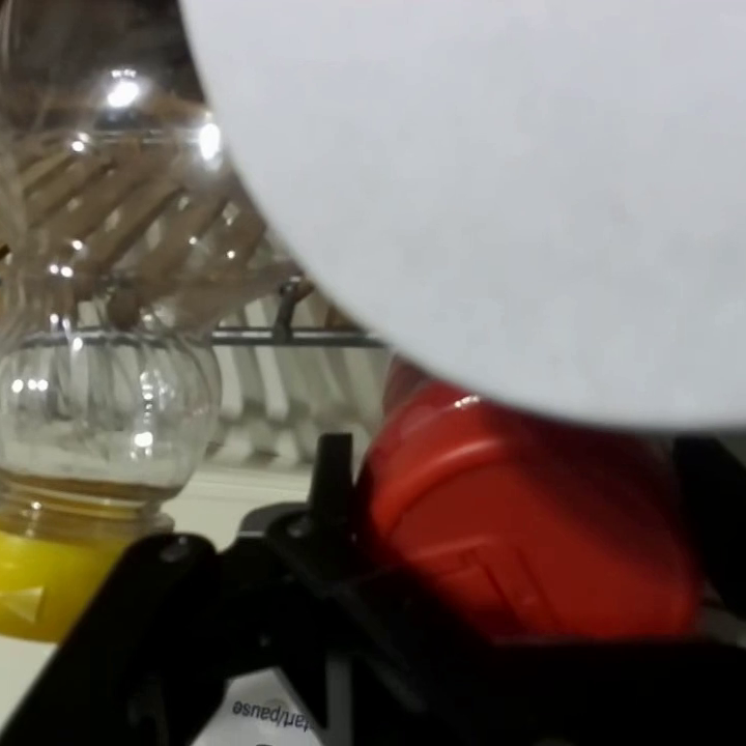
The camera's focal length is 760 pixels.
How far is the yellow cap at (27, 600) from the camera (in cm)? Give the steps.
Real size ~ 1.5 cm
Edge pixels: (20, 637), (39, 539)
Size in pixels = sqrt((39 - 20)**2 + (637 - 539)**2) = 100 px
Depth = focal length * real size / size in pixels = 760 * 1.5 / 100 = 11.4 cm
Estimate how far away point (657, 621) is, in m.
0.125
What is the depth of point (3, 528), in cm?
11.9
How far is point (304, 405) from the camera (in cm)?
26.5
